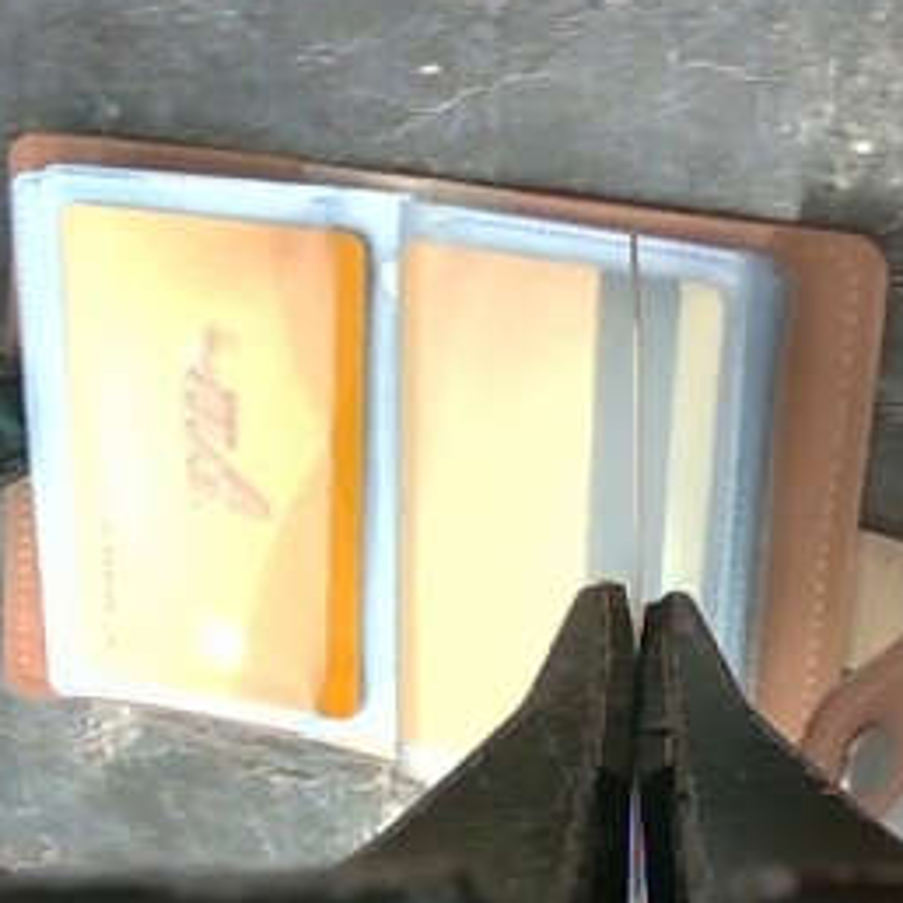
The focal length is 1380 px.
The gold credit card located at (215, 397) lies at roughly 23 centimetres from the camera.
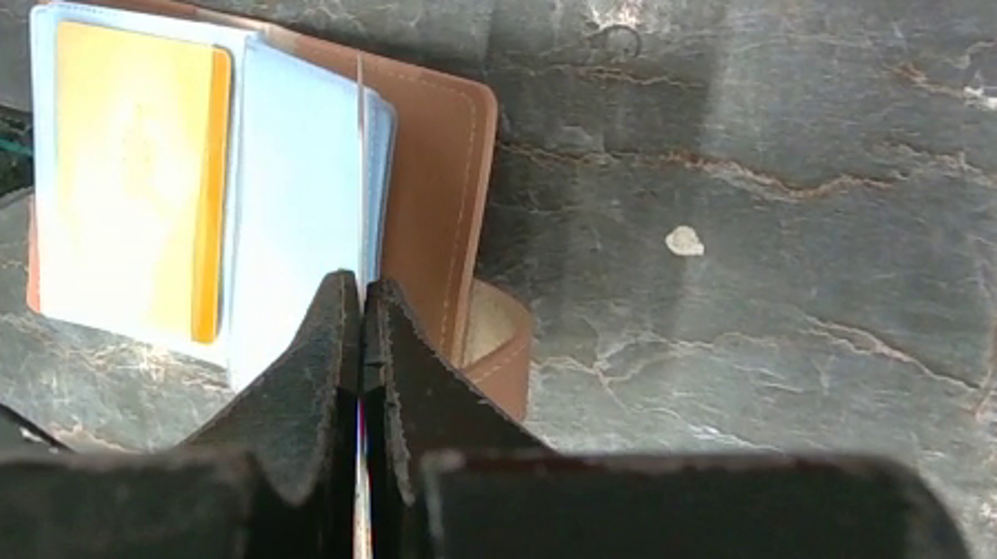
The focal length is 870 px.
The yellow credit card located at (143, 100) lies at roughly 23 centimetres from the camera.
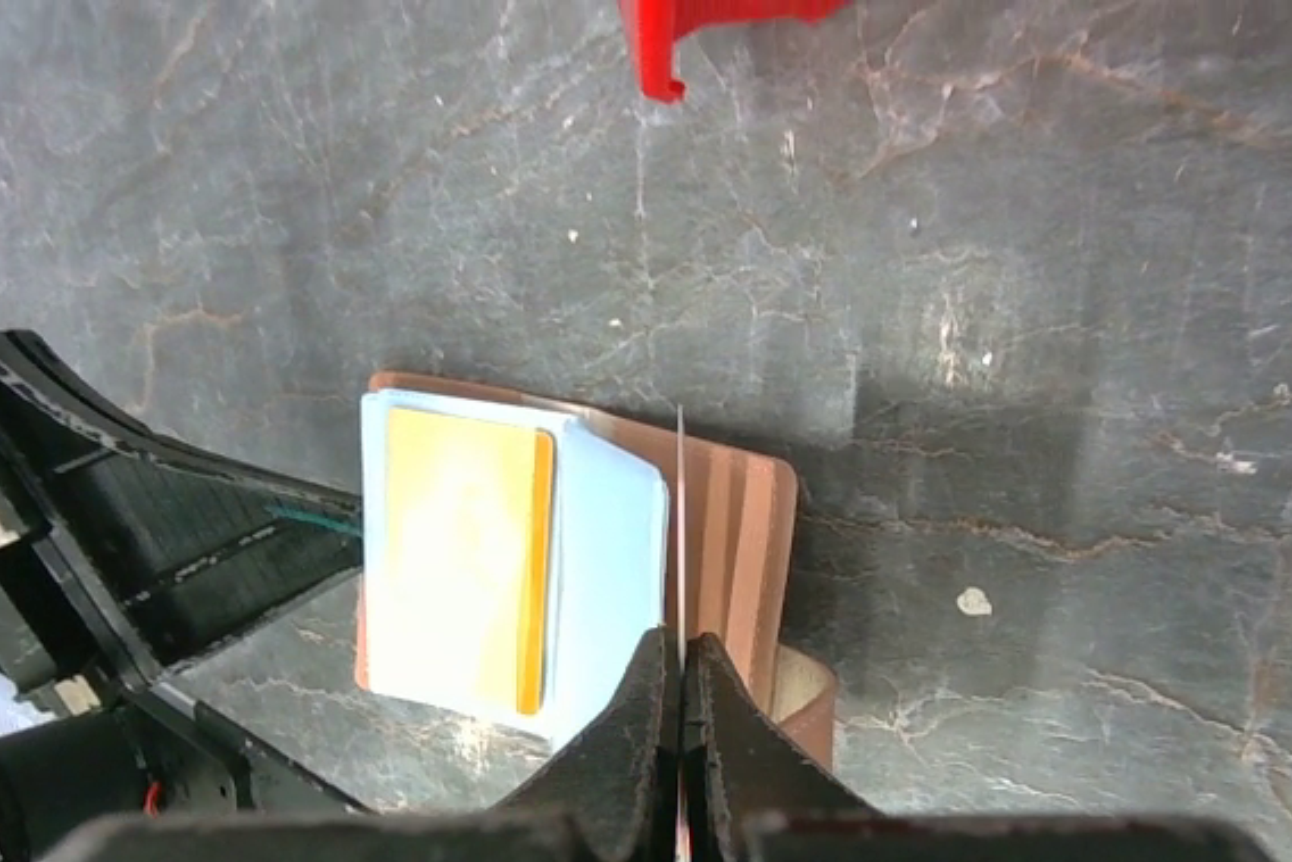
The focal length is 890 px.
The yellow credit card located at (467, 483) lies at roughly 25 centimetres from the camera.
